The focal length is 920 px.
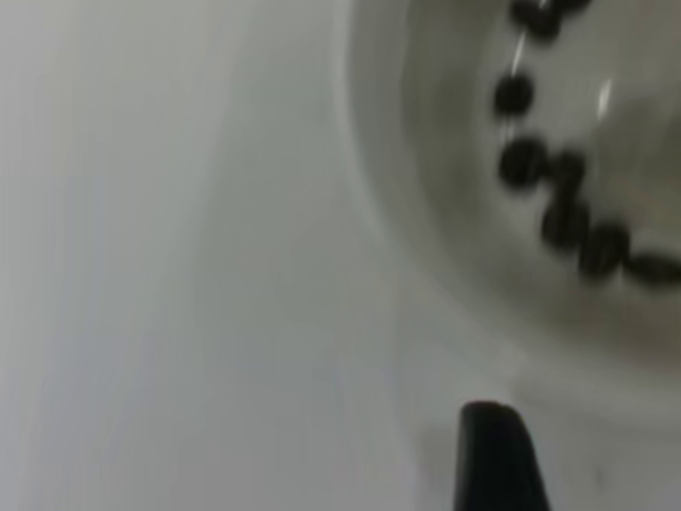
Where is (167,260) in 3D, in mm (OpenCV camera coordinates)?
(-43, 1, 228)

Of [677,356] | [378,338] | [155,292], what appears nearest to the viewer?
[677,356]

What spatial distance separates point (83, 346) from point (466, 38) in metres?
0.125

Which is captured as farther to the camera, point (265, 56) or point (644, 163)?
point (265, 56)

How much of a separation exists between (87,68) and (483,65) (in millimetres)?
101

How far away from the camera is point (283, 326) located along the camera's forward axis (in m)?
0.216

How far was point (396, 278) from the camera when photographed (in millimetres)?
206

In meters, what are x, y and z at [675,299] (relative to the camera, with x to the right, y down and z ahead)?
(0.067, 0.009, 0.185)

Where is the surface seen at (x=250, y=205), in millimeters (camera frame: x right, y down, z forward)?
(-21, -12, 217)

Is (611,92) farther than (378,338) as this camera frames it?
No

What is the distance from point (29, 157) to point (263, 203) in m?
0.069

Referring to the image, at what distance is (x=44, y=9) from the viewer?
0.237m

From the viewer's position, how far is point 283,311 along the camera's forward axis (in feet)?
0.709

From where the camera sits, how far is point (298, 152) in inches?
8.32

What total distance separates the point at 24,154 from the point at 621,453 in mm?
164

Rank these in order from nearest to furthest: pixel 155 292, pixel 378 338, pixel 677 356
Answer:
pixel 677 356, pixel 378 338, pixel 155 292

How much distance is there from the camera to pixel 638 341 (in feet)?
0.611

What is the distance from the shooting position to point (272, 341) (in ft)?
0.714

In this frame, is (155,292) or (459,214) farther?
(155,292)

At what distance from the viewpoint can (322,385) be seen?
0.702 ft

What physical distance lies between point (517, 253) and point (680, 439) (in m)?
0.049

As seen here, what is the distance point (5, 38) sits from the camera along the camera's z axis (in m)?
0.242
